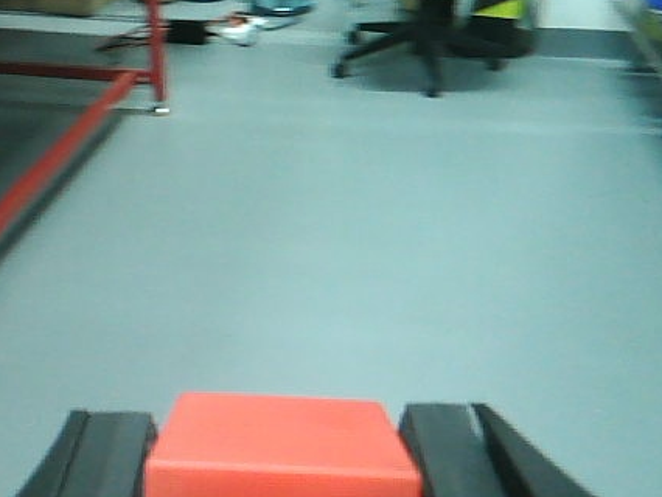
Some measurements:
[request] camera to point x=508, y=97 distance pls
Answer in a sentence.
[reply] The estimated depth of point x=508, y=97 from the camera is 2777 millimetres.
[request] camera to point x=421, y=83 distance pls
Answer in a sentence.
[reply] The estimated depth of point x=421, y=83 from the camera is 2885 millimetres.
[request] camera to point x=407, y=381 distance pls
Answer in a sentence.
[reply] The estimated depth of point x=407, y=381 from the camera is 1566 millimetres.
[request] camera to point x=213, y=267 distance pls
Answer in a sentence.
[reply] The estimated depth of point x=213, y=267 from the camera is 1877 millimetres.
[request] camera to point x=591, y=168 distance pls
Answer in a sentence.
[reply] The estimated depth of point x=591, y=168 from the camera is 2331 millimetres.
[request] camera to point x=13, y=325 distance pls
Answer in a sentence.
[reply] The estimated depth of point x=13, y=325 from the camera is 1684 millimetres.
